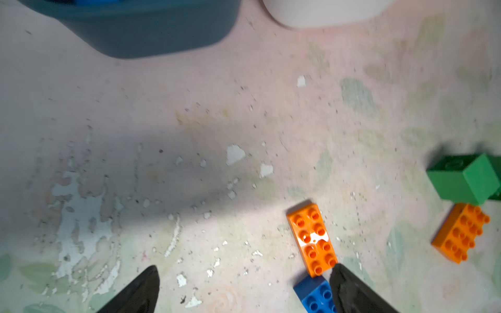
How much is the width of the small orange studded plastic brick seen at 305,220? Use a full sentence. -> The true width of the small orange studded plastic brick seen at 305,220 is 32 mm.
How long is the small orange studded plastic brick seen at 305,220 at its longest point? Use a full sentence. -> Measured end to end, the small orange studded plastic brick seen at 305,220 is approximately 64 mm.
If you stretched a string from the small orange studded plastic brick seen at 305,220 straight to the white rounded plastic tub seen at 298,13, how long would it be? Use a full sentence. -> Going straight from the small orange studded plastic brick seen at 305,220 to the white rounded plastic tub seen at 298,13 covers 188 mm.
